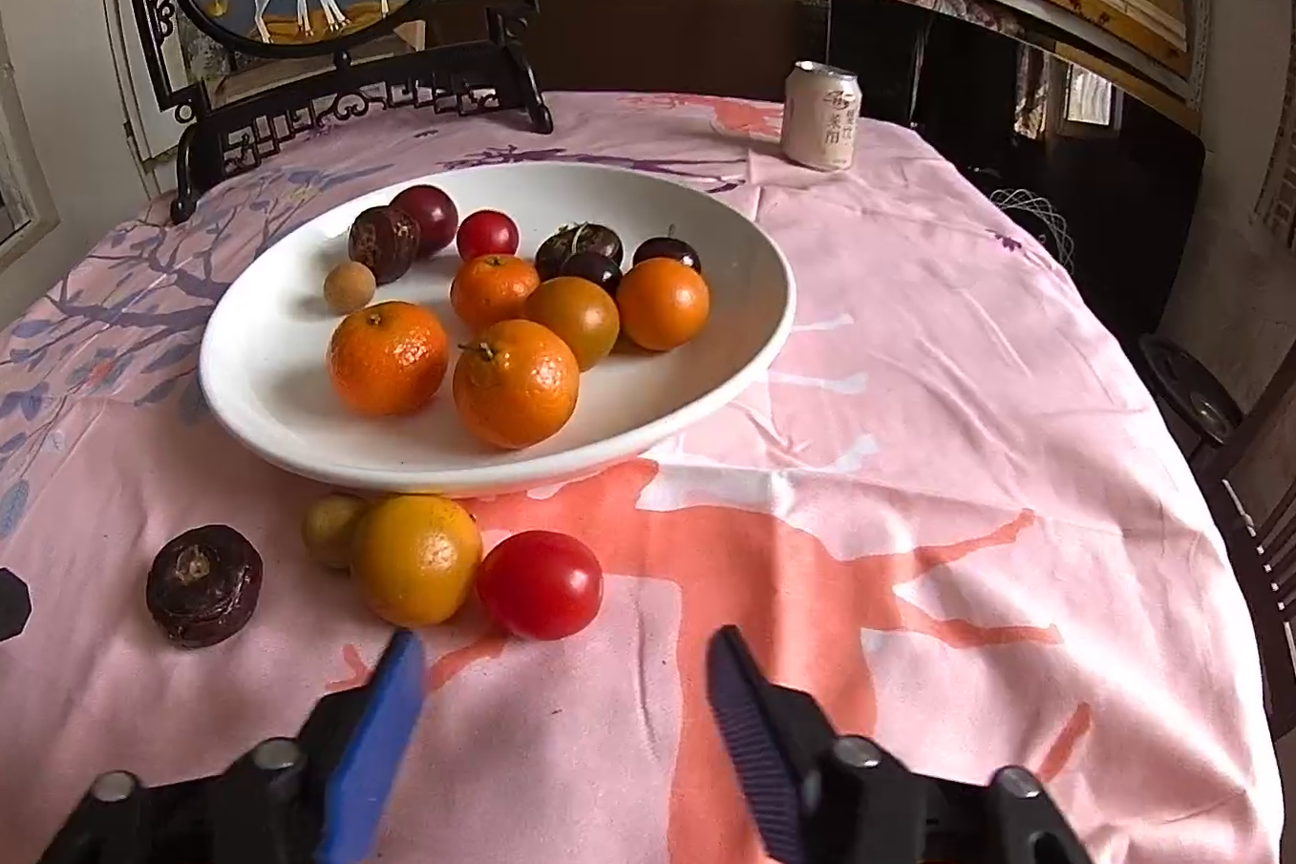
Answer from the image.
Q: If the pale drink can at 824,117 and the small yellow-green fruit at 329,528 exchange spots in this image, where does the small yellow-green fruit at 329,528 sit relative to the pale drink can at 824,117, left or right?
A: right
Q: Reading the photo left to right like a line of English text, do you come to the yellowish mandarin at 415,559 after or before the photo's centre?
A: before
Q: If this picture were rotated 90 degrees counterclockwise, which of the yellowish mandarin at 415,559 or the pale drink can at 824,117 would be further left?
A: the pale drink can
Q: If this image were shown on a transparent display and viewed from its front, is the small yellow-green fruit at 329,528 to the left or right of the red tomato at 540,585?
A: left
